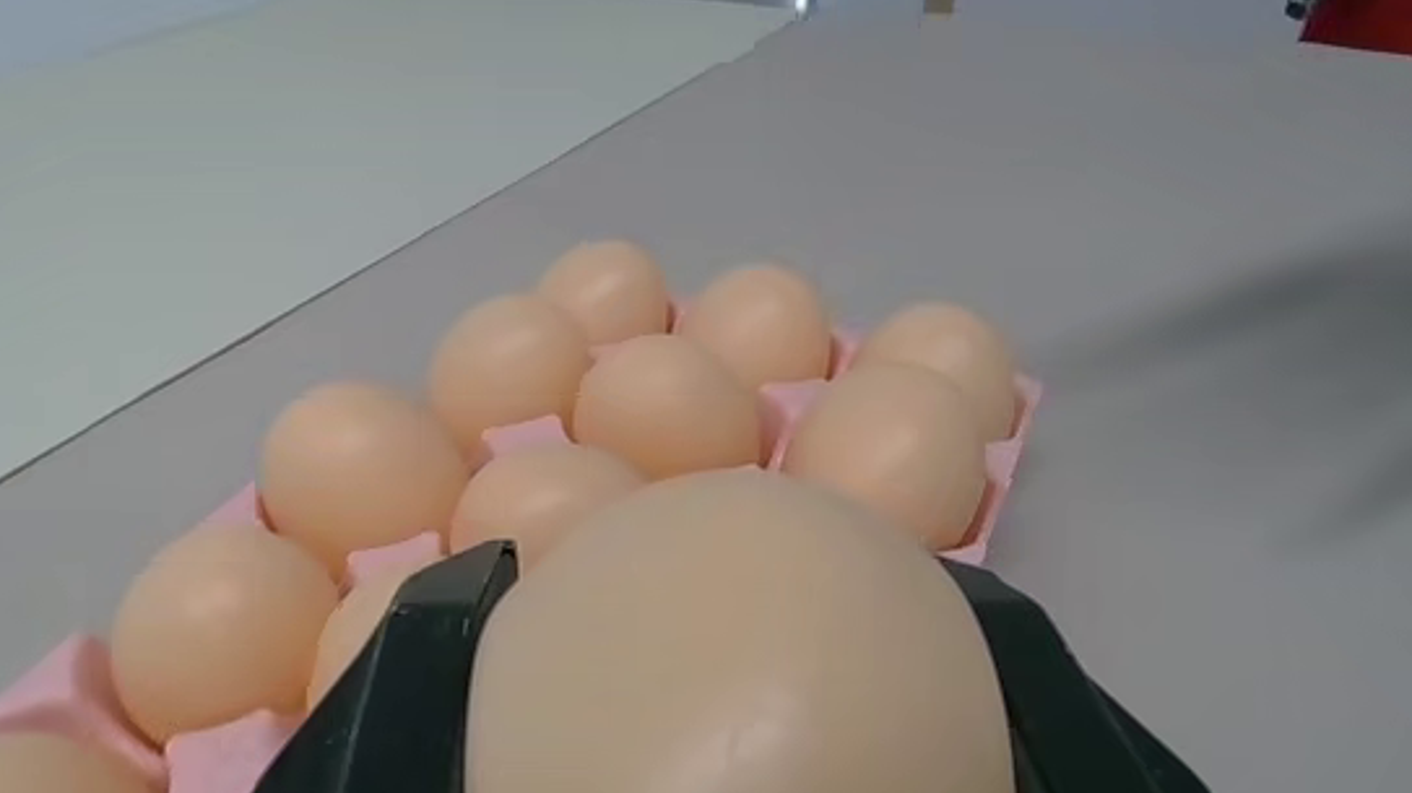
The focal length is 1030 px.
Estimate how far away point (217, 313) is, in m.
0.35
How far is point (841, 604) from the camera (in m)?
0.07
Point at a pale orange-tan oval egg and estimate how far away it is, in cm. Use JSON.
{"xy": [659, 404], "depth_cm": 21.3}
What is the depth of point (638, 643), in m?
0.07
